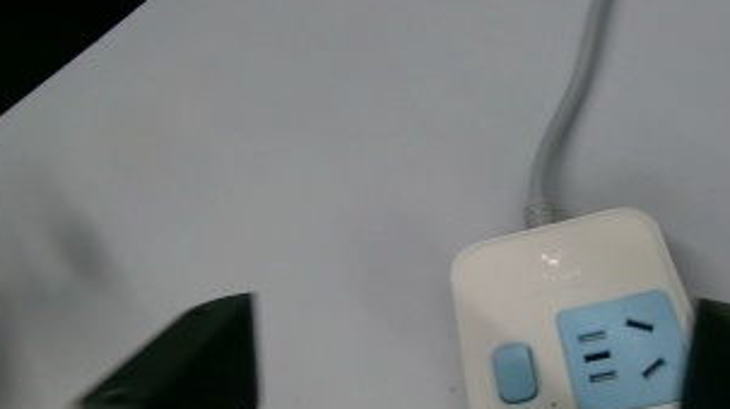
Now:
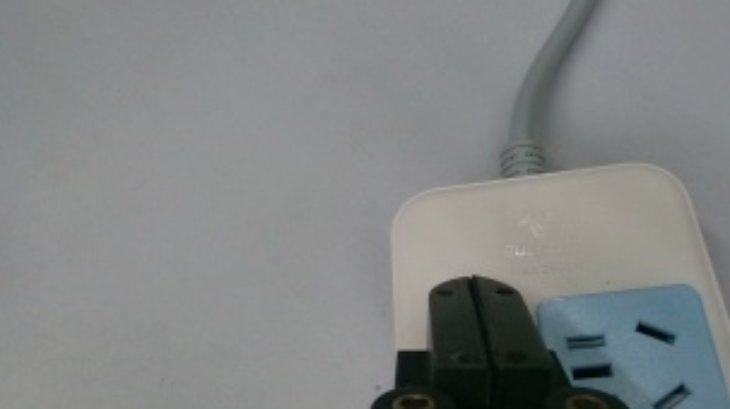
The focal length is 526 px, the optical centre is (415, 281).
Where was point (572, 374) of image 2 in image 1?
[584, 359]
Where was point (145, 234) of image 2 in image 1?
[271, 296]
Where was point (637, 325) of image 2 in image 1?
[626, 321]
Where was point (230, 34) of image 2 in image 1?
[313, 141]
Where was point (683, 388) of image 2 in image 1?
[661, 360]
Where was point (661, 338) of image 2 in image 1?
[643, 328]
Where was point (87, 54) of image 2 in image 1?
[210, 167]
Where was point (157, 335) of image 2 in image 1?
[289, 367]
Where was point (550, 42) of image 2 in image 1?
[556, 119]
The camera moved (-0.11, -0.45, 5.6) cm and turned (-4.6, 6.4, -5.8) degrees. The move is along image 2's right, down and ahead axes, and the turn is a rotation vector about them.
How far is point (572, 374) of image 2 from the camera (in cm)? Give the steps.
In image 1: (584, 359)
Lens distortion: small
With the camera's turn undone = (584, 359) rotated by (4.6, -6.4, 5.8) degrees = (514, 328)
Disparity in x = 514 − 572 = -58 px
Pixels from centre = 514 − 415 = 99 px
Depth = (focal length × move right − pixels from centre × move ahead) / disparity = (526 × (-0.11) − 99 × 5.6) / (-58) = (-57.86 − 554.4) / (-58) = -612.26 / (-58) = 10.6 cm
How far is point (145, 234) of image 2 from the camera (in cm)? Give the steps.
In image 1: (271, 296)
Lens distortion: small
With the camera's turn undone = (271, 296) rotated by (4.6, -6.4, 5.8) degrees = (207, 235)
Disparity in x = 207 − 145 = 62 px
Pixels from centre = 207 − 415 = -208 px
Depth = (focal length × move right − pixels from centre × move ahead) / disparity = (526 × (-0.11) − (-208) × 5.6) / 62 = (-57.86 − (-1164.8)) / 62 = 1106.94 / 62 = 17.9 cm
